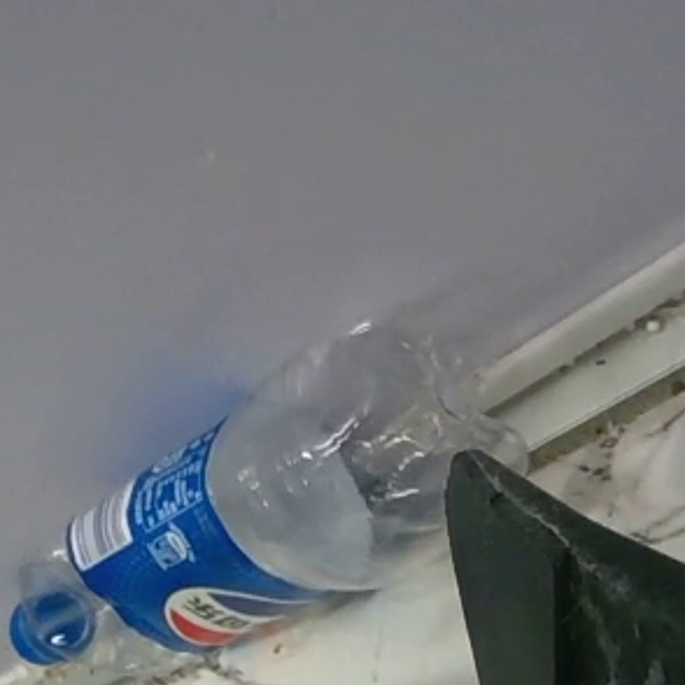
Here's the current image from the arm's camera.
[request] Edge to edge, how wide is the bottle in cm? Roughly is fine. Spell it out.
[reply] six centimetres
[request] Estimate the distance from the camera to the blue label. In cm, please. Roughly is fine. Spell it out.
[reply] twenty-six centimetres
[request] I want to know how far the blue label at pixel (157, 553) is from the bottle at pixel (306, 499). In cm, please. Roughly is fine. Spell it out.
[reply] six centimetres
